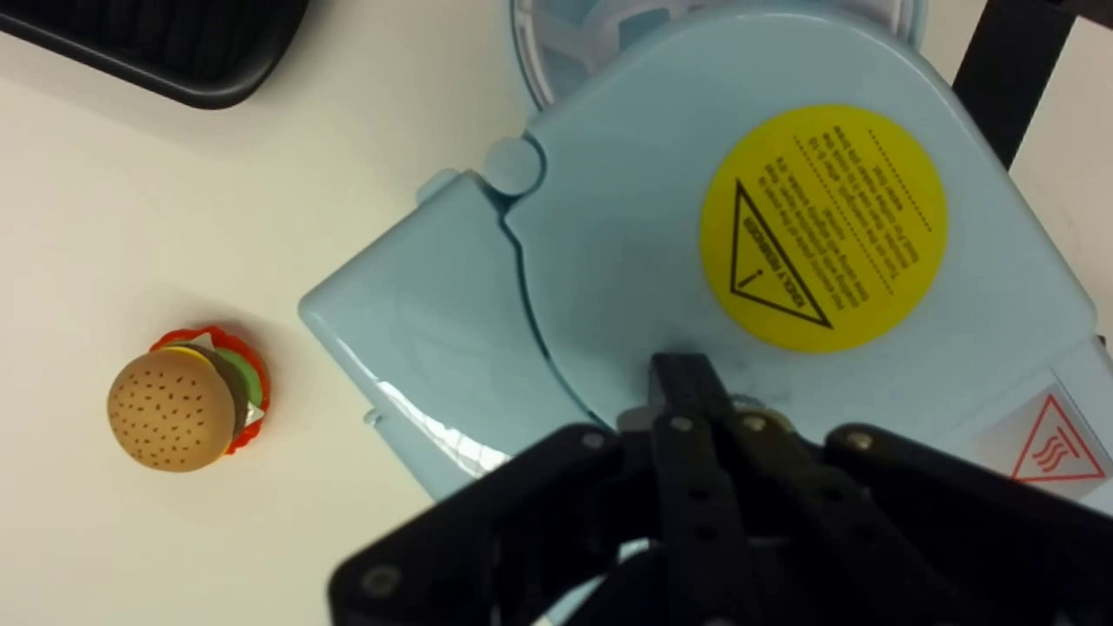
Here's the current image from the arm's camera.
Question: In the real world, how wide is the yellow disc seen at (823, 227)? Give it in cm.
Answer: 6.6 centimeters

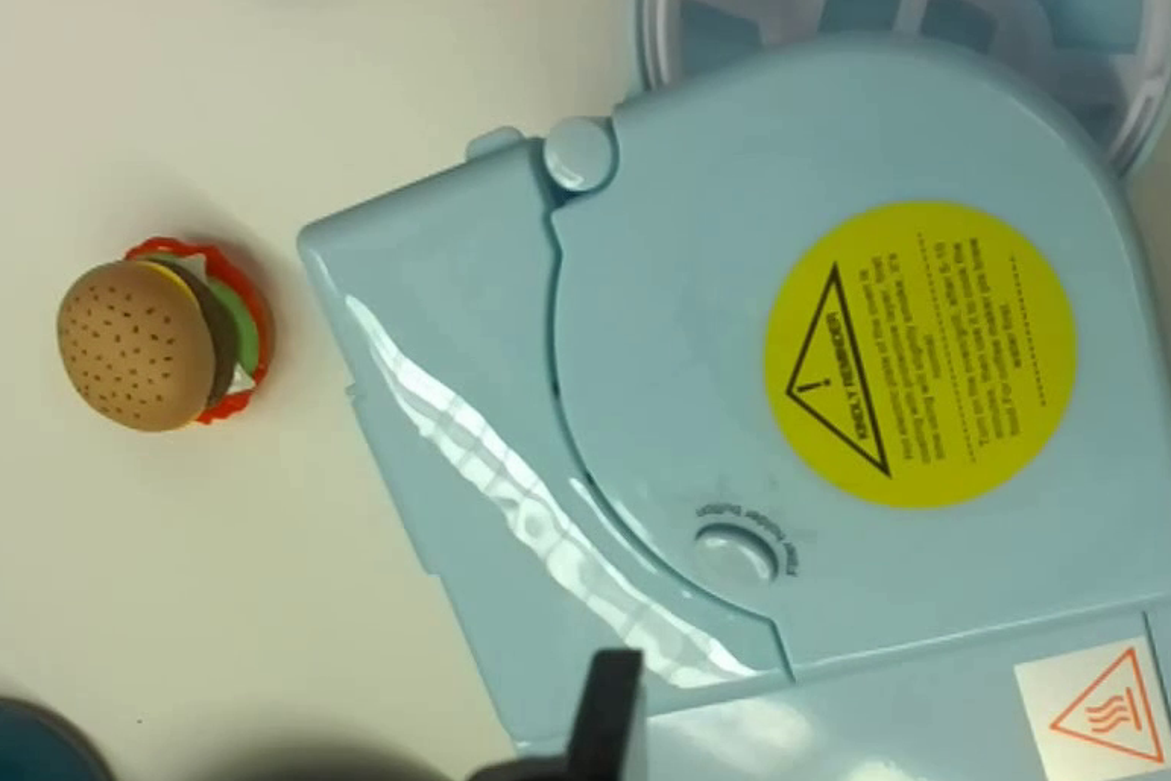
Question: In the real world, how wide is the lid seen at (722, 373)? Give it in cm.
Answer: 17.5 centimeters

